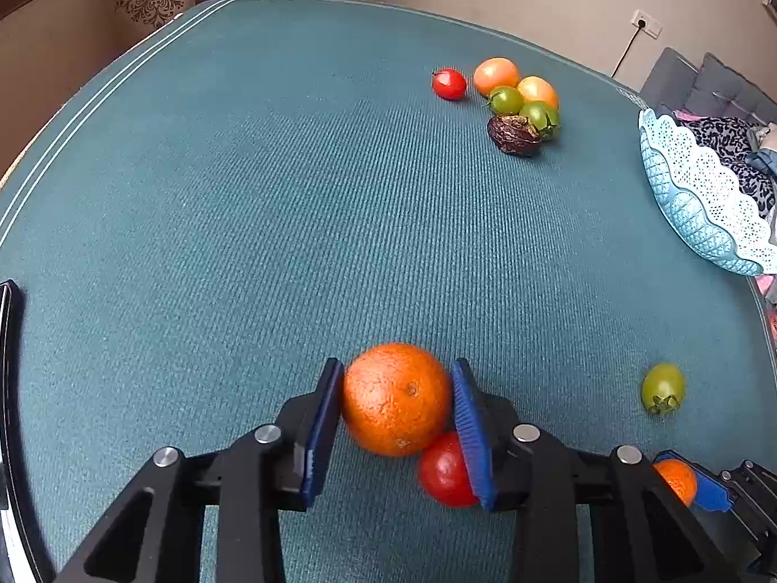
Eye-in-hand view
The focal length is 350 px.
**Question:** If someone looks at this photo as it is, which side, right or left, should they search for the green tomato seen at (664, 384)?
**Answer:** right

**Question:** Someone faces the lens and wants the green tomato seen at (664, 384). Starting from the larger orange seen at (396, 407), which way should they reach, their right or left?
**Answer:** left

